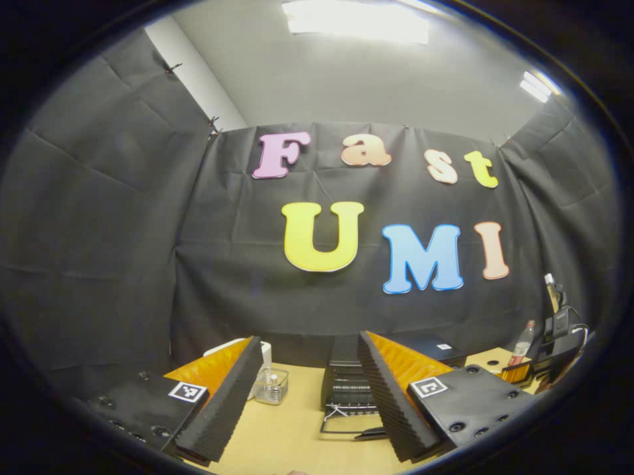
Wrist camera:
[INFO] the jar located at x=271, y=385-pixel x=273, y=117 closer to camera: jar located at x=271, y=385
[INFO] measured depth of pixel x=401, y=223 (inches): 34.9
[INFO] Distance (pixel x=297, y=126, the jar located at x=271, y=385) (inches): 57.7
[INFO] pixel x=396, y=183 depth from viewpoint (inches): 37.8
[INFO] camera-to-pixel x=222, y=210 distance (inches): 37.0
